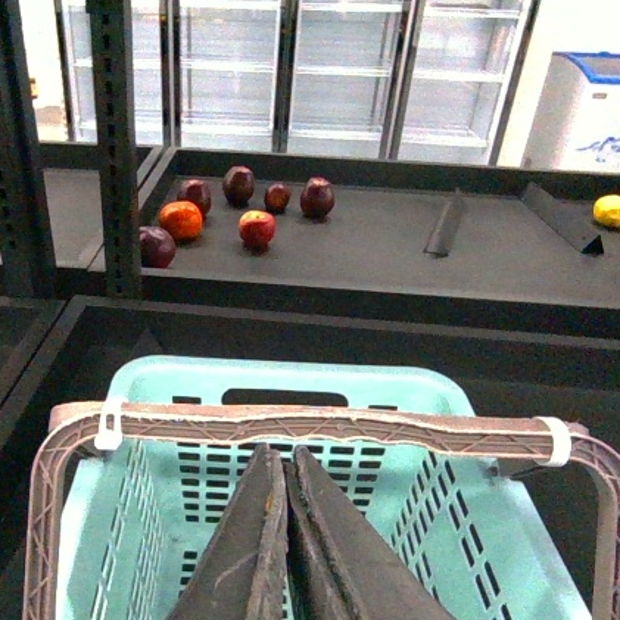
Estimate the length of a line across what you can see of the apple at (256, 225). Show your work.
Actual size ≈ 8.0 cm
Endpoints: (256, 211), (256, 251)
Apparent size = 251 − 211 = 40 px
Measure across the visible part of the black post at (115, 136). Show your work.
Actual size ≈ 4.5 cm
Endpoints: (98, 137), (134, 136)
Apparent size = √((134 − 98)² + (137 − 136)²) = 36 px
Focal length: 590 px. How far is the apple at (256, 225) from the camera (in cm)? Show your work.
Depth = focal length × actual size / apparent size = 590 × 8.0 / 40 = 118.0 cm
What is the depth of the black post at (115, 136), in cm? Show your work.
Depth = focal length × actual size / apparent size = 590 × 4.5 / 36 = 73.8 cm
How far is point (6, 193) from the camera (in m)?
0.776
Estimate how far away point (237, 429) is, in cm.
26.5
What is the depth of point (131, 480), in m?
0.446
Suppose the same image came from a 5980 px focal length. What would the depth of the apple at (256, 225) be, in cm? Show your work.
Depth = focal length × actual size / apparent size = 5980 × 8.0 / 40 = 1196.0 cm
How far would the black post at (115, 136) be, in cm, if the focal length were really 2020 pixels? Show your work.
Depth = focal length × actual size / apparent size = 2020 × 4.5 / 36 = 252.5 cm
